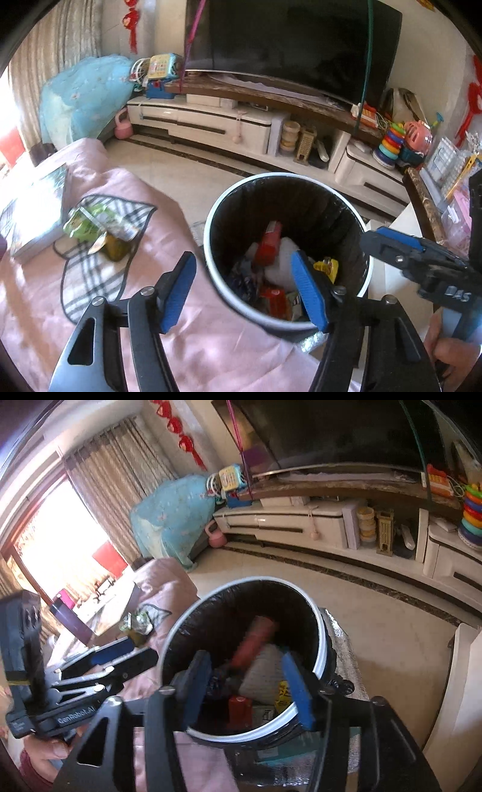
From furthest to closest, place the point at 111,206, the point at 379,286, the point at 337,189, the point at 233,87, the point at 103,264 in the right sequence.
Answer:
the point at 337,189, the point at 233,87, the point at 379,286, the point at 111,206, the point at 103,264

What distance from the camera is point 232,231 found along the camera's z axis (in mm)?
248

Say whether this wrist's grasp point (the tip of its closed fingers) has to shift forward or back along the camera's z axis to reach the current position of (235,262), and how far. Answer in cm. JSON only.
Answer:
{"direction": "forward", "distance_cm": 11.2}

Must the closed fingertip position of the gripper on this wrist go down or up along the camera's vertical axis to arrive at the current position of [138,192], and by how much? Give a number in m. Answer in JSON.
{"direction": "up", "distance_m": 0.055}

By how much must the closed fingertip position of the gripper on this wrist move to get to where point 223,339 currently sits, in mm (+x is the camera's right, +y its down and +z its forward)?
(-18, 84, 5)

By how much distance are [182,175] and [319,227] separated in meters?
0.899

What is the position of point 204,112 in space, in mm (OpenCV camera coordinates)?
(-226, -533, 939)

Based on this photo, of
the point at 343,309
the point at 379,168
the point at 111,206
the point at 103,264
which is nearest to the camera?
the point at 343,309

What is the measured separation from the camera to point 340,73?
0.694 meters

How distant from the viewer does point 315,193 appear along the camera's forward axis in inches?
10.16

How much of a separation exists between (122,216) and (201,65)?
1.205 m

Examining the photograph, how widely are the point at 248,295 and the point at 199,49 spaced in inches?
52.49

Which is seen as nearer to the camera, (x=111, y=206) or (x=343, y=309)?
(x=343, y=309)

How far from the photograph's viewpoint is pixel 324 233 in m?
0.273

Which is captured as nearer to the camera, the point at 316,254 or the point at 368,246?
the point at 368,246

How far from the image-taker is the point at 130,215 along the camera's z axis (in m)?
0.213

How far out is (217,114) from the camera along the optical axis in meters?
0.922

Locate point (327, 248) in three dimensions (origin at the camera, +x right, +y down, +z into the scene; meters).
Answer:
(0.134, 0.068, 0.274)

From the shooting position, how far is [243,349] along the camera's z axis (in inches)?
5.13

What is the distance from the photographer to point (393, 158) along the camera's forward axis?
0.681 m

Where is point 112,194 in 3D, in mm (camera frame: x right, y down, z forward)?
(-203, -19, 233)

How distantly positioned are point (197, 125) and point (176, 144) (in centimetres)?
27.4

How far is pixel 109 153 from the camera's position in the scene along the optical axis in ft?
3.695

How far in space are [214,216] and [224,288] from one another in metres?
0.081

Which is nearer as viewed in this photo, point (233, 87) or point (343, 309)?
point (343, 309)

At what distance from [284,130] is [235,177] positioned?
37.2 centimetres

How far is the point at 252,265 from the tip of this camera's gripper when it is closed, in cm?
13.2
